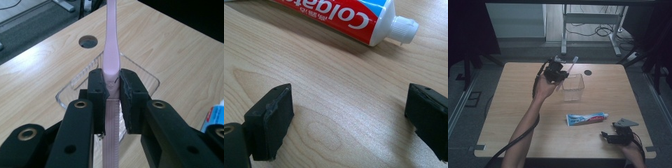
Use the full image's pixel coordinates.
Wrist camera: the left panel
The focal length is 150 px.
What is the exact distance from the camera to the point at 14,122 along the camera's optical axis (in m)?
0.265

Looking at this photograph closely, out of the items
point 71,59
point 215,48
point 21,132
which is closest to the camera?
point 21,132

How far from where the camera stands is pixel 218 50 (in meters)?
0.404

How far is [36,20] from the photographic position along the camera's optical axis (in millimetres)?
1321

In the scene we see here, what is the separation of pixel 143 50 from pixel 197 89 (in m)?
0.152

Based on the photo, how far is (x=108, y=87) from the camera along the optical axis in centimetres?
10.2

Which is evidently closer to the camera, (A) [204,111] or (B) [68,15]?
(A) [204,111]

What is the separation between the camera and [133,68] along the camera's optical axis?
8.85 inches

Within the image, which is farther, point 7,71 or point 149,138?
point 7,71

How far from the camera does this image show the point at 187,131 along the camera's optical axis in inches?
2.38

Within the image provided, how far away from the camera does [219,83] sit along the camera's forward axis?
0.347 metres

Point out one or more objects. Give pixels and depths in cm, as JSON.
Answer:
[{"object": "toothbrush", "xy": [111, 52], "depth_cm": 10.5}]

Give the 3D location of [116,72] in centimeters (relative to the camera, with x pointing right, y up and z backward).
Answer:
(0.3, 0.7, -10.2)

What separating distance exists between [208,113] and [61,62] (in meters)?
0.317

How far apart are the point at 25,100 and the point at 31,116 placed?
0.122 ft

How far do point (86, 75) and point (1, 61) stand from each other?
114.9 cm

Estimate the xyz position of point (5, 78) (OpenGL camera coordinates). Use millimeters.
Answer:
(-231, 13, -311)

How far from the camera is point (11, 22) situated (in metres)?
1.285
